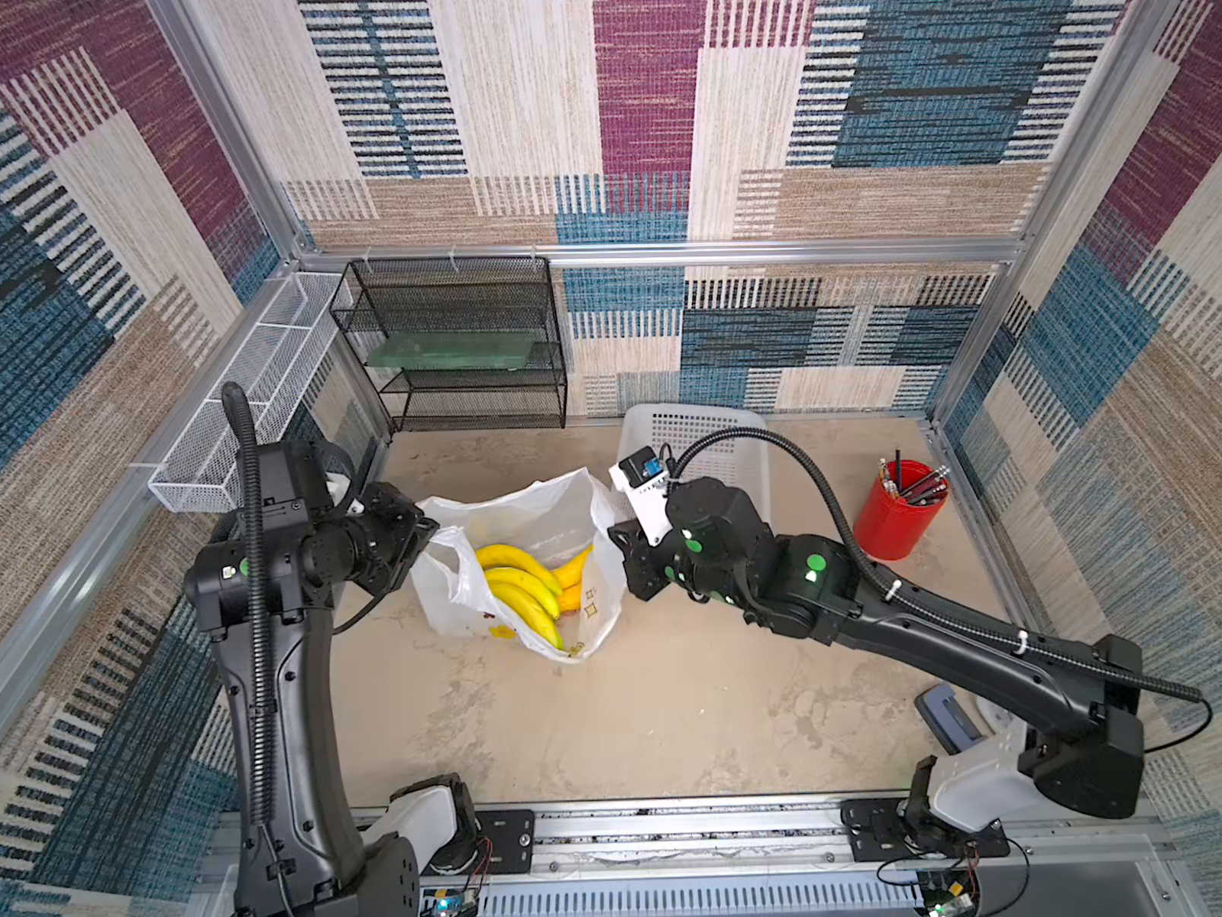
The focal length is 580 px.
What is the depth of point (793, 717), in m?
0.853
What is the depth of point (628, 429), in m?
1.084
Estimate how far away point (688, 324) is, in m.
1.103
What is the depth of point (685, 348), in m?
1.146
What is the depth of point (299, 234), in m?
0.926
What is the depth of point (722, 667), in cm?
89.5
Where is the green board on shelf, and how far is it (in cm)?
(457, 351), 96.3 cm
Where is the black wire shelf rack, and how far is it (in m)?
(455, 316), 1.197 m
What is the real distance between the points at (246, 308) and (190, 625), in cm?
44.8
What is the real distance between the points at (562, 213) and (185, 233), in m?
0.502
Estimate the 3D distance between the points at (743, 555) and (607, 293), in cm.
70.3
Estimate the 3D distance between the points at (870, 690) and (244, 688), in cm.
80.5
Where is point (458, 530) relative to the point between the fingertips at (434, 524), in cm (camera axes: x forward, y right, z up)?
-0.3, 2.8, -0.7
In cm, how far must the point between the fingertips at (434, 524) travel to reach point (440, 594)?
8.8
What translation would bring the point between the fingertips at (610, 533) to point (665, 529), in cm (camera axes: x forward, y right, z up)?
-8.1, 6.1, 1.1
